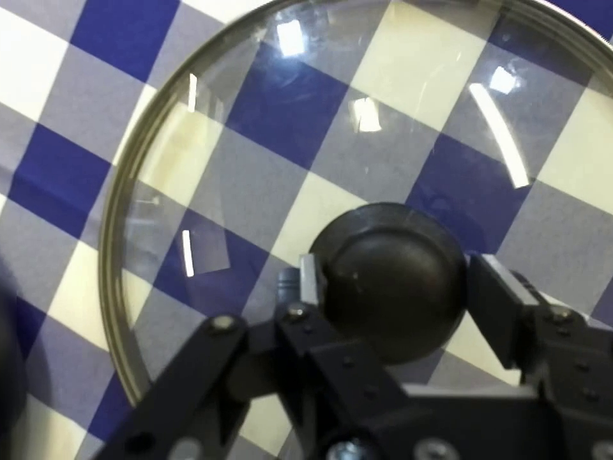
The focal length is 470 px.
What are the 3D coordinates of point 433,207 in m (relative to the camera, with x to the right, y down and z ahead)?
(0.055, -0.009, 0.201)

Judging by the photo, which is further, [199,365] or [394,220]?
[394,220]

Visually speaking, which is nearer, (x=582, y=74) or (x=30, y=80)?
(x=582, y=74)

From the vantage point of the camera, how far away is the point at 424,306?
0.16 m

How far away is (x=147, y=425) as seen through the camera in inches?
3.37

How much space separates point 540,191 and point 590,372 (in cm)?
11.6

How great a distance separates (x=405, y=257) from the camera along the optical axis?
0.515 ft

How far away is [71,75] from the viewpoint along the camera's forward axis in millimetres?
222

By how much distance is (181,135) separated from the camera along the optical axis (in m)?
0.22

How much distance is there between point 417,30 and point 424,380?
0.494ft

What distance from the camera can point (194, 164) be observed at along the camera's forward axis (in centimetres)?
21.6

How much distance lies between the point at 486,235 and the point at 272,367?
12.2cm

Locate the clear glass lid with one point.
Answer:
(383, 147)

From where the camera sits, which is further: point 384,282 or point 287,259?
point 287,259

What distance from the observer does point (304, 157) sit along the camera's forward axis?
0.21 meters

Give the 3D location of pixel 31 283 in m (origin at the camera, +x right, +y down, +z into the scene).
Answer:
(-0.135, 0.027, 0.231)

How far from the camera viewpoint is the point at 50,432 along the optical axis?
0.766ft

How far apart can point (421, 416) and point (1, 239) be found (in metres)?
0.23
